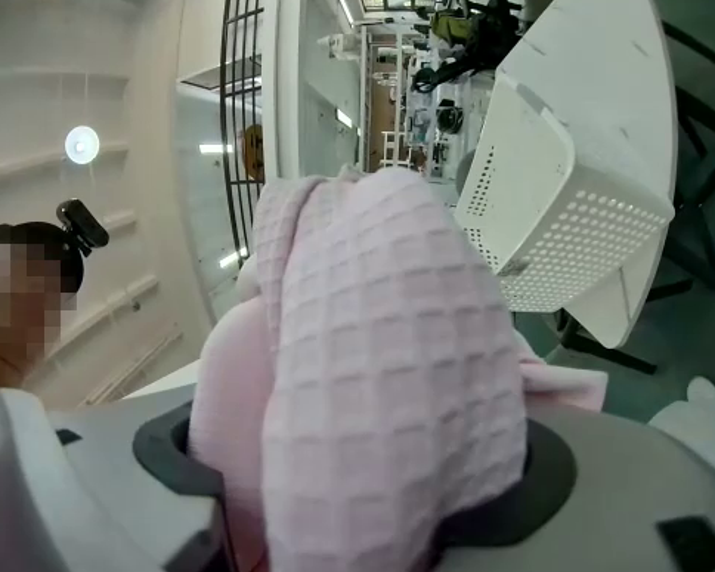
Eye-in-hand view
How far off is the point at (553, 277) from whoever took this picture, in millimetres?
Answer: 278 mm
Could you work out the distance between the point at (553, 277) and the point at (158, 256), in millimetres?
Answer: 5961 mm
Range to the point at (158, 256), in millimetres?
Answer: 3905 mm
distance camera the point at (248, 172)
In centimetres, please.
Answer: 310.1 cm
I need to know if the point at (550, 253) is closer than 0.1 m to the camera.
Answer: No
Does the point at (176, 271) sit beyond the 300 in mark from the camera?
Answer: No
